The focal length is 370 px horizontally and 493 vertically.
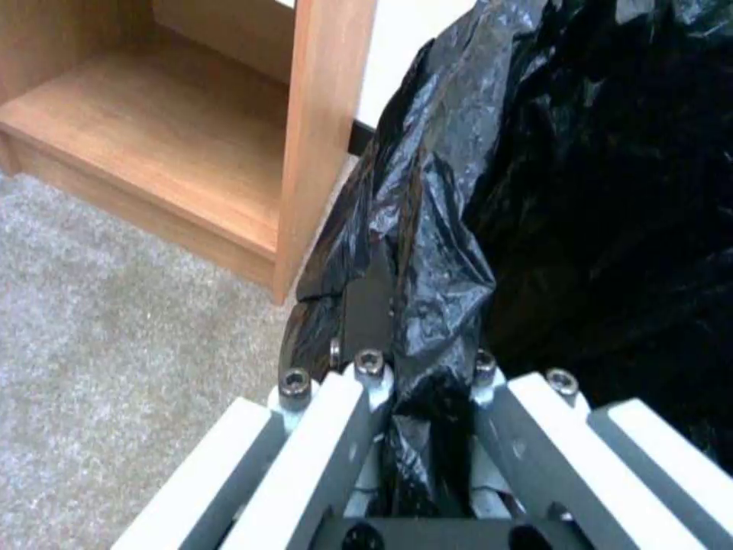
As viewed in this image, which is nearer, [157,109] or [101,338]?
[101,338]

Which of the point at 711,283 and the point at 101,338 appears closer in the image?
the point at 711,283

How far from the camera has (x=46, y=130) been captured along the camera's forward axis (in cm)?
46.1

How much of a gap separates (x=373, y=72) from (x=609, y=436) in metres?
0.628

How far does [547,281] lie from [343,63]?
1.139ft

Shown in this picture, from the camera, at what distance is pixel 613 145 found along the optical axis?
17.6 centimetres

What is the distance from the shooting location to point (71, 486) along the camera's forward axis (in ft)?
1.080

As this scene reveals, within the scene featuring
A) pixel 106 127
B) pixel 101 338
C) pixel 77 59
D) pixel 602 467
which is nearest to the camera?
pixel 602 467

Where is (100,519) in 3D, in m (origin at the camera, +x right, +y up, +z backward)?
(-0.231, -0.159, -0.322)

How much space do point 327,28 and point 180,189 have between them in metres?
0.241

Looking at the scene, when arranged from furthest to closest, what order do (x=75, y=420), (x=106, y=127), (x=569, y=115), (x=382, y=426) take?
1. (x=106, y=127)
2. (x=75, y=420)
3. (x=569, y=115)
4. (x=382, y=426)

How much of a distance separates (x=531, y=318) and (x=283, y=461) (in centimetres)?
18.6

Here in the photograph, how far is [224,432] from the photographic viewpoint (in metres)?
0.079

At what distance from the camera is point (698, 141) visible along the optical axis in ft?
0.549

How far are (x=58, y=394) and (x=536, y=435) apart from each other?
45.1cm

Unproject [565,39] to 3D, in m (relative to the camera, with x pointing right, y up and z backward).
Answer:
(0.081, 0.072, -0.152)

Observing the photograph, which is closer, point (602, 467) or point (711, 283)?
point (602, 467)

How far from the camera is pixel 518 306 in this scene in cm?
21.6

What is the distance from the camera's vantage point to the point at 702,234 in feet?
0.595

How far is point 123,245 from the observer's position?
480mm

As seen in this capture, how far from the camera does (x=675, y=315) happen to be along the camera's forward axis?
0.642 ft

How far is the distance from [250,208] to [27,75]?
0.322 m

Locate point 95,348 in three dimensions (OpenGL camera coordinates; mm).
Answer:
(-292, -60, -400)
